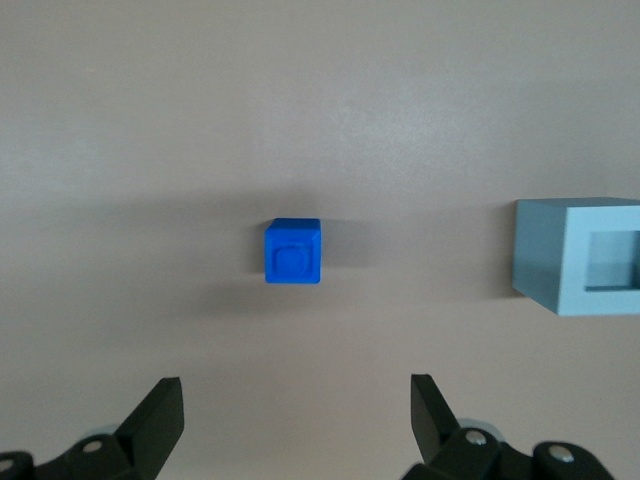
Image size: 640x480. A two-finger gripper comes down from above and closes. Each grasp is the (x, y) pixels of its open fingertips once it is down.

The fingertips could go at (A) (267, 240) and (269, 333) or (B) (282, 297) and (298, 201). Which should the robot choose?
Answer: B

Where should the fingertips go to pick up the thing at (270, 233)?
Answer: [[256, 250], [332, 251]]

